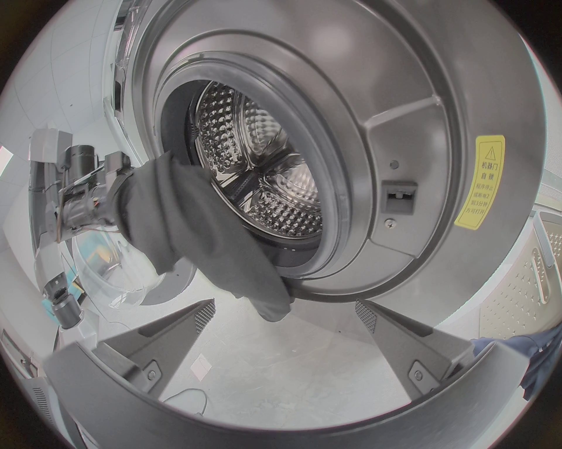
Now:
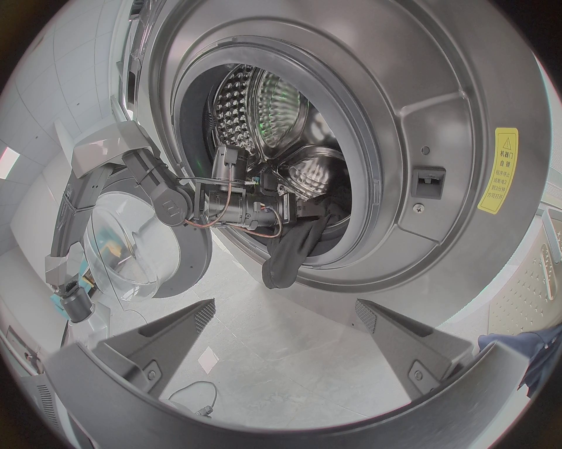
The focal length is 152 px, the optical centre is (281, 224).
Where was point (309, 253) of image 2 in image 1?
[288, 264]
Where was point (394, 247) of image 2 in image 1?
[369, 261]
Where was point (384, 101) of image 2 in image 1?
[348, 113]
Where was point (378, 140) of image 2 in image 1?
[342, 154]
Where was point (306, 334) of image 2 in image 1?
[294, 341]
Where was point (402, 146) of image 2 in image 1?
[369, 160]
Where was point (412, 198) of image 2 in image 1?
[382, 213]
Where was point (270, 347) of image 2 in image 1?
[259, 354]
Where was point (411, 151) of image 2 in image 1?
[379, 166]
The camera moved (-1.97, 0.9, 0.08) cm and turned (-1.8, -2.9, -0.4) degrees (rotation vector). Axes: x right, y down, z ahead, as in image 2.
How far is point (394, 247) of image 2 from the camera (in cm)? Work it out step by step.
Same point in image 1: (369, 261)
Lens distortion: too large to triangulate
Depth by eye ≈ 12.4 cm
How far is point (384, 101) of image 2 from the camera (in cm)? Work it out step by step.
Same point in image 1: (348, 113)
Lens distortion: too large to triangulate
Depth by eye ≈ 6.1 cm
